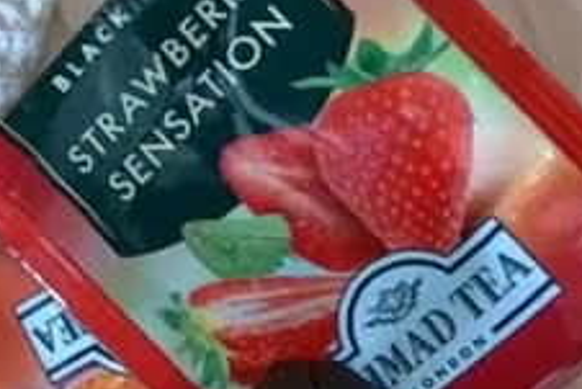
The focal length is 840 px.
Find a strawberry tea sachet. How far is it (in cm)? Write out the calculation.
Location: (292, 173)
Edge pixels: (150, 386), (506, 32)
Size in the image = √((506 − 150)² + (386 − 32)²) = 502 px
Actual size ≈ 6.4 cm
Distance from the camera = focal length × actual size / size in the image = 840 × 6.4 / 502 = 10.7 cm
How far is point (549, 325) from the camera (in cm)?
10.0
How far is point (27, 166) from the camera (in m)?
0.12
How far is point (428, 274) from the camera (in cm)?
10.4
